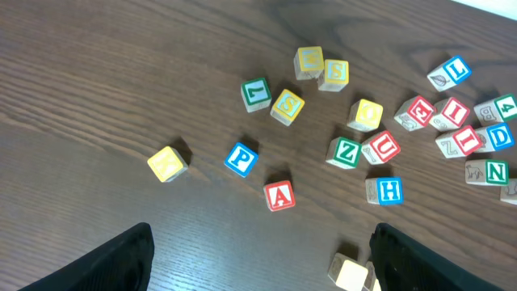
* **the yellow cube at 287,106 est. width:** 1.2 inches
* **the yellow-topped cube at 309,65 to the yellow cube at 287,106 straight line:** 2.3 inches
